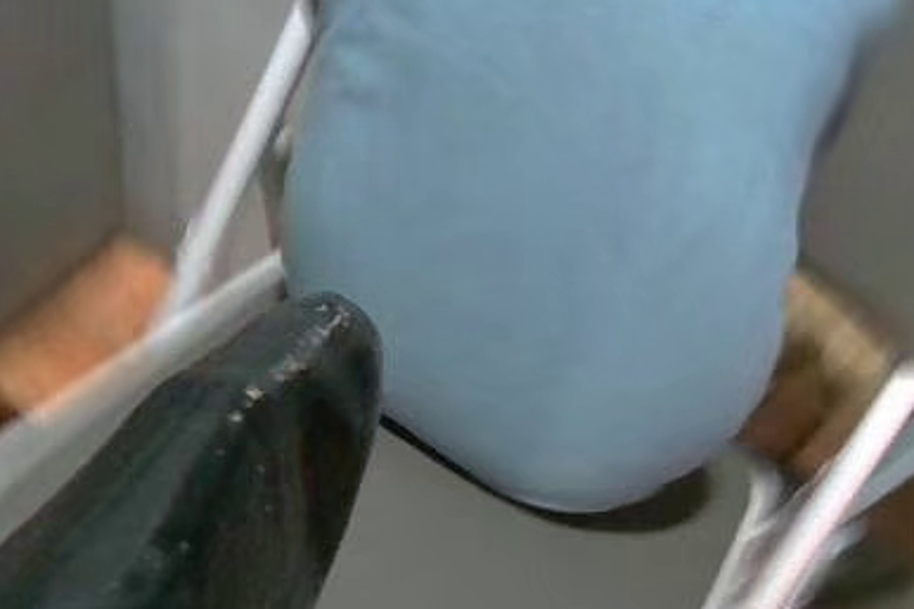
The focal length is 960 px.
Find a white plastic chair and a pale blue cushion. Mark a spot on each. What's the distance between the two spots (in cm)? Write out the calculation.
White plastic chair: at (874, 271), depth: about 49.4 cm
Pale blue cushion: at (588, 79), depth: about 44.6 cm
Offset across the image: about 17.3 cm
Depth offset = 49.4 - 44.6 = 4.8 cm
Total distance = sqrt(offset across the image^2 + depth offset^2) = sqrt(17.3^2 + 4.8^2) = 18.0 cm
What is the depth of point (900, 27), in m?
0.470
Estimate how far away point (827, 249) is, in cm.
49.0
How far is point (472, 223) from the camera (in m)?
0.479
